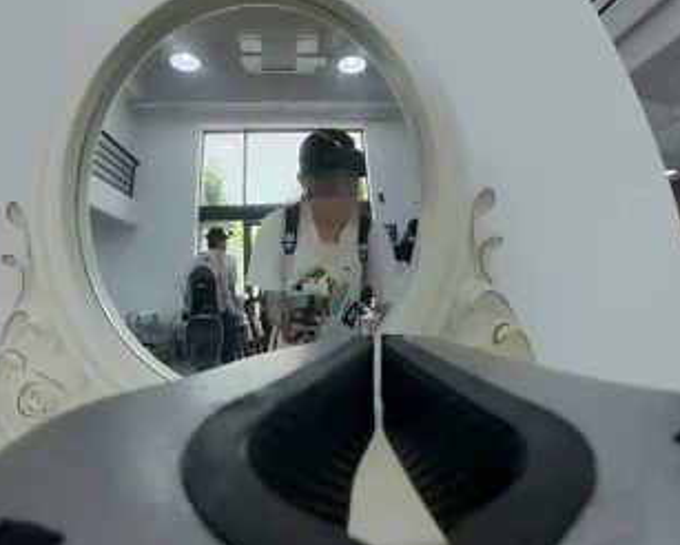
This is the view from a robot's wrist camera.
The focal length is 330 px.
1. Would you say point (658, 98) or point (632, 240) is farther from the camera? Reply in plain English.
Point (658, 98) is farther.
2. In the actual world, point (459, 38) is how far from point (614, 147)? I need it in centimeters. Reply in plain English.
Best guess: 39.3 centimeters.
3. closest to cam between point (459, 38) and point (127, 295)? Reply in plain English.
Point (127, 295) is nearer.
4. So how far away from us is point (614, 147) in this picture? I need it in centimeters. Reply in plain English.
50.7 centimeters or so.
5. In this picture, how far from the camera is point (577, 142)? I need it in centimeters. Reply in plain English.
Estimated at 48.2 centimeters.
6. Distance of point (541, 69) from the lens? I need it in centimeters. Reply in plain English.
Somewhere near 48.4 centimeters.
